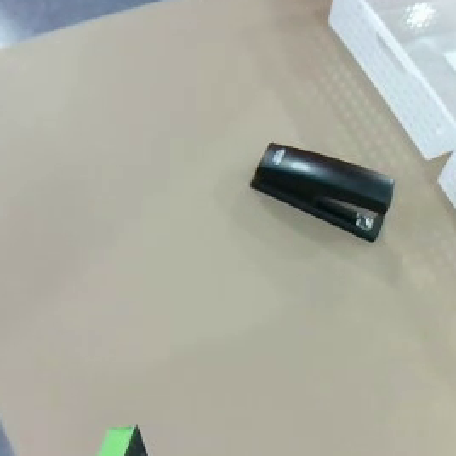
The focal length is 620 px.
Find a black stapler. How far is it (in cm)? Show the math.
Location: (337, 191)
Edges: (264, 156), (385, 212)
Apparent size = sqrt((385 - 264)^2 + (212 - 156)^2) = 133 px
Actual size ≈ 10.9 cm
Distance = focal length * actual size / apparent size = 620 * 10.9 / 133 = 50.8 cm
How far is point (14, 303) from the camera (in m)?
0.458
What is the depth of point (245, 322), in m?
0.485
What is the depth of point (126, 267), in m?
0.486
